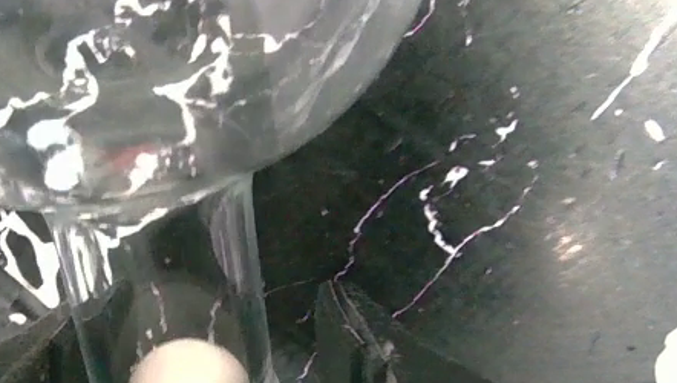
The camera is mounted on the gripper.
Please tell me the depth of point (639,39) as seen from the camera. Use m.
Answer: 0.125 m
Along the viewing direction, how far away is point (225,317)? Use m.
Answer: 0.118 m
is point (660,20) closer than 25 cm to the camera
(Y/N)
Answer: Y
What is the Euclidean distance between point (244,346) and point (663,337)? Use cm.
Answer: 8.7 cm
